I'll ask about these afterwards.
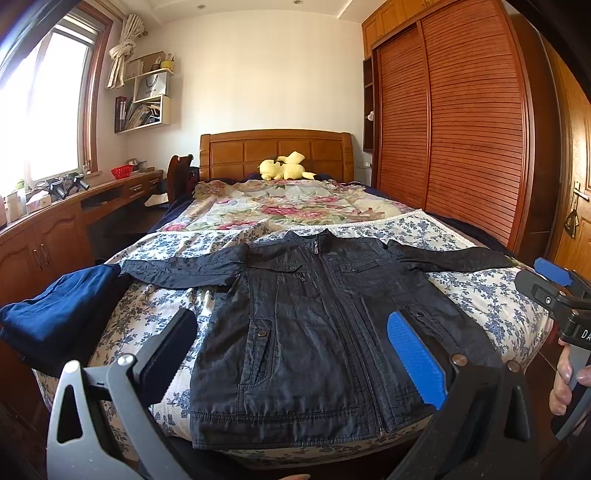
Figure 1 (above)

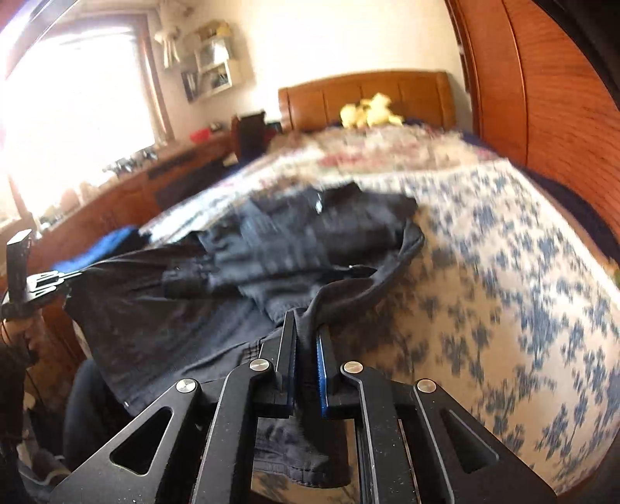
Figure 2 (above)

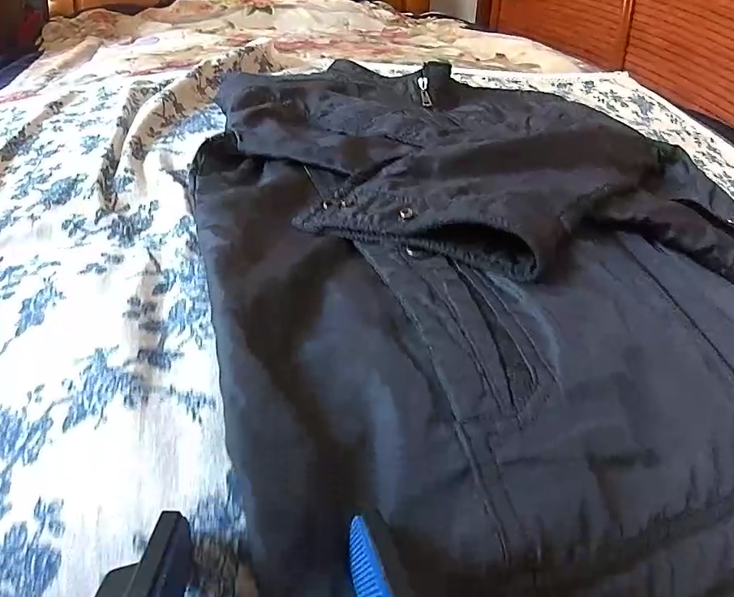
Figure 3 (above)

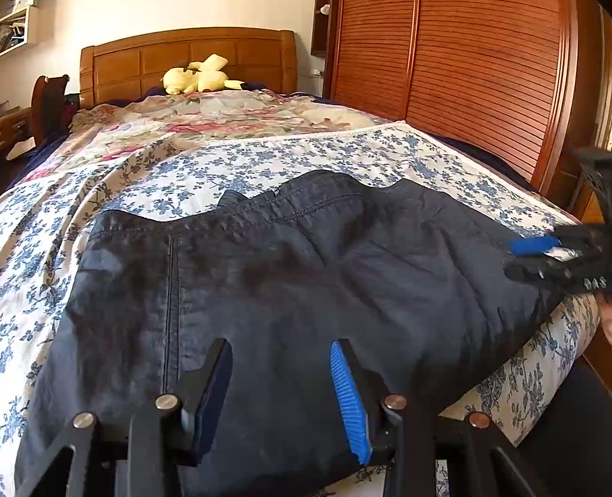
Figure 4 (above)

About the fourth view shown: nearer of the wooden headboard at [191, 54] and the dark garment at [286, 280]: The dark garment.
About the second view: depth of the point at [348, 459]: 14 cm.
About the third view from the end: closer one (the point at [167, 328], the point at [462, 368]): The point at [462, 368].
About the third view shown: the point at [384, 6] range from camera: 160 cm.
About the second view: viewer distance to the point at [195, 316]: 34 cm.
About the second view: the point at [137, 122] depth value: 145 cm.
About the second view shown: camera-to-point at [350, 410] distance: 6 cm.
